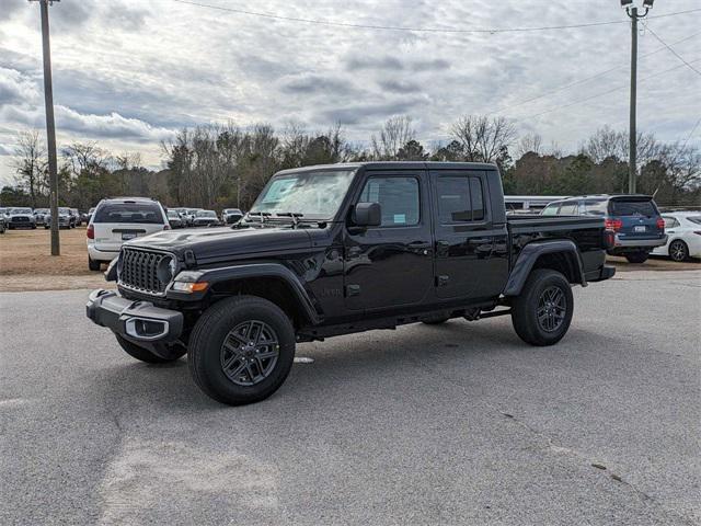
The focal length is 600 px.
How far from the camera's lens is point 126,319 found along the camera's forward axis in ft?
14.8

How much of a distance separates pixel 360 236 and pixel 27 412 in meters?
2.94

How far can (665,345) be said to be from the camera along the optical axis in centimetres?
670

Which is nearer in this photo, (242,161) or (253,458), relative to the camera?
(253,458)

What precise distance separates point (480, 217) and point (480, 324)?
7.19ft

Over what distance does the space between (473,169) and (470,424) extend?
2.97 m

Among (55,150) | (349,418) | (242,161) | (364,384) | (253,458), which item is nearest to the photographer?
(253,458)

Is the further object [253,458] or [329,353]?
[329,353]

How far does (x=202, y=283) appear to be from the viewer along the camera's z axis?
435 cm

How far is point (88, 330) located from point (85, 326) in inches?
12.9

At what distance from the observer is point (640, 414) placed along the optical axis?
4430mm

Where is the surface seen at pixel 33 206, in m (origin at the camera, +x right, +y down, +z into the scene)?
(-37.96, -6.75, 71.44)

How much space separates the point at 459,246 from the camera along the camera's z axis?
5930 mm

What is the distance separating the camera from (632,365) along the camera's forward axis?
19.2ft

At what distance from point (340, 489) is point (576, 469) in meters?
1.41

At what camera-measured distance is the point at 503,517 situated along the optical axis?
9.74 feet

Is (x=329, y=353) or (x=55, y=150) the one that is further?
(x=55, y=150)

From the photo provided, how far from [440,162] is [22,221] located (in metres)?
43.2

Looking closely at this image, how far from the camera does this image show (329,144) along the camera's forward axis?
64.4 metres

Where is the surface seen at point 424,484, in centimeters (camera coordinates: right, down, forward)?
(41, 123, 332)

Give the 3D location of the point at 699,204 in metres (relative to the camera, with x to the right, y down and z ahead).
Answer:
(29.63, -4.98, 50.69)

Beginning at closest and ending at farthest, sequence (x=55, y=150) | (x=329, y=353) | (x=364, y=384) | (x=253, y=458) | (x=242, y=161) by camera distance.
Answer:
(x=253, y=458), (x=364, y=384), (x=329, y=353), (x=55, y=150), (x=242, y=161)

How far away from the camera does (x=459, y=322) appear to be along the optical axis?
26.7ft
